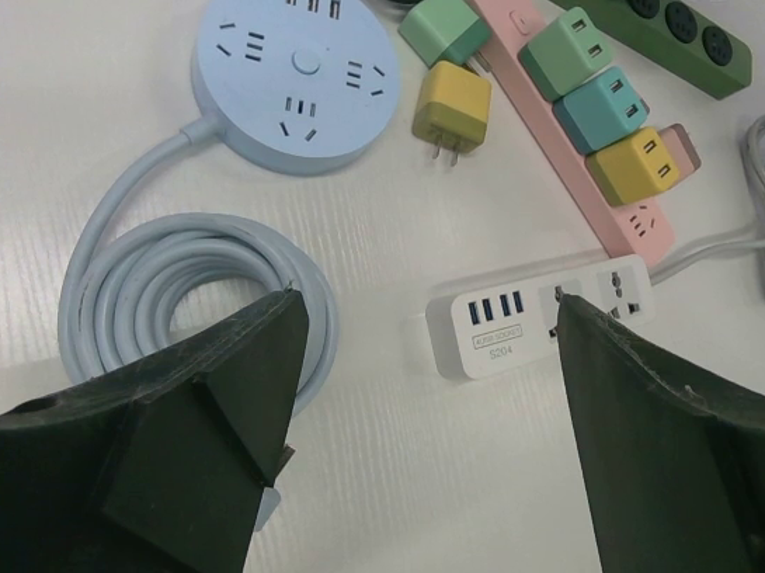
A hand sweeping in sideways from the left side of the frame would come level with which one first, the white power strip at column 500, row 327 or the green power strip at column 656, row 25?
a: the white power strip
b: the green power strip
a
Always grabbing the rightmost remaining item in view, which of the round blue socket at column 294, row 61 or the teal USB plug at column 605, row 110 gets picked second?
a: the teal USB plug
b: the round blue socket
b
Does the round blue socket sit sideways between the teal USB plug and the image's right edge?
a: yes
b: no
b
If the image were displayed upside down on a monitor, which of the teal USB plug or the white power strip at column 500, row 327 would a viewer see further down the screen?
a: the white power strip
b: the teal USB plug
b
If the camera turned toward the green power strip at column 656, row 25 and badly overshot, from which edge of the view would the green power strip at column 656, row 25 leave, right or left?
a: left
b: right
a
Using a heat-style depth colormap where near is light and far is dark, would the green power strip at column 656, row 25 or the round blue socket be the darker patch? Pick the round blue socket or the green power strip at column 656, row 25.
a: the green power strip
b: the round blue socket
a
